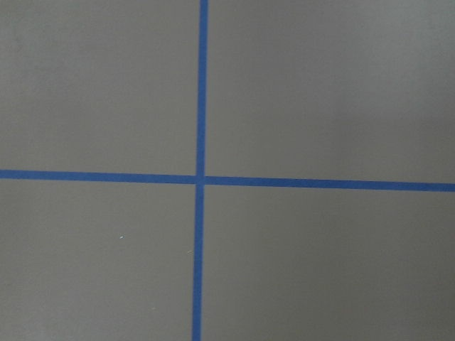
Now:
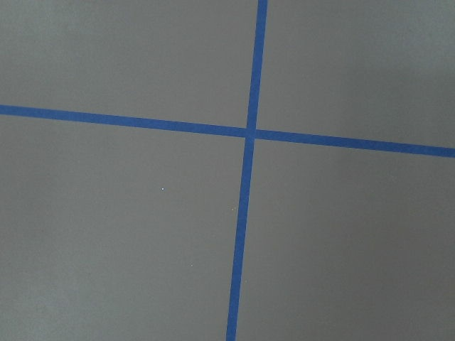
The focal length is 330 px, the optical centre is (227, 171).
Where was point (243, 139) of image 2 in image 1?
[194, 186]
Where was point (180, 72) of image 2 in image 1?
[132, 129]
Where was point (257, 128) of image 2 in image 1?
[206, 174]
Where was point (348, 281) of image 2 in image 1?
[299, 311]
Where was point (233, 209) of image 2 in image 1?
[189, 251]
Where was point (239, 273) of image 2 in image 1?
[198, 311]
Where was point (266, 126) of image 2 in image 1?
[214, 172]
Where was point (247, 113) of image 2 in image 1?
[195, 162]
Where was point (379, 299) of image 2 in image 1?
[330, 325]
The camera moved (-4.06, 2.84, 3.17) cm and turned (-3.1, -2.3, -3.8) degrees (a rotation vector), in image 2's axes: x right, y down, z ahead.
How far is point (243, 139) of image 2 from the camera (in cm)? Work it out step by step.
Match in image 1: (194, 186)
Lens distortion: small
Corrected for the turn = (194, 186) rotated by (3.1, 2.3, 3.8) degrees = (207, 166)
Parallax in x = 207 - 243 = -36 px
Pixels from centre = 207 - 227 = -20 px
Depth = (focal length * move right - pixels from centre * move ahead) / parallax = (330 * (-4.06) - (-20) * 3.17) / (-36) = (-1339.8 - (-63.4)) / (-36) = -1276.4 / (-36) = 35.5 cm
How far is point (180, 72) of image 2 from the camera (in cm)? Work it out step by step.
Match in image 1: (132, 129)
Lens distortion: small
Corrected for the turn = (132, 129) rotated by (3.1, 2.3, 3.8) degrees = (149, 105)
Parallax in y = 105 - 72 = 33 px
Pixels from centre = 105 - 171 = -66 px
Depth = (focal length * move down - pixels from centre * move ahead) / parallax = (330 * 2.84 - (-66) * 3.17) / 33 = (937.2 - (-209.22)) / 33 = 1146.42 / 33 = 34.7 cm
